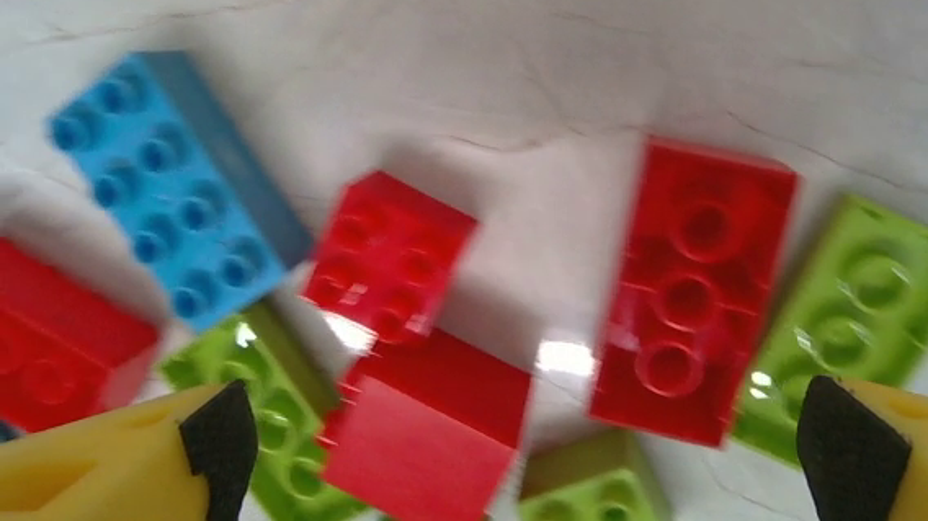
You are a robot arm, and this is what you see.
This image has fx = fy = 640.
Straight-line check: does the blue brick at pixel <160, 154> lie within 20 centimeters of the fingertips?
yes

As seen in the picture, which way should the gripper move horizontally to make room between itself and the smaller lime brick at pixel <593, 505>?
left

Which vertical direction in the image is the blue brick at pixel <160, 154> from the smaller lime brick at pixel <593, 505>? Answer up or down.
up

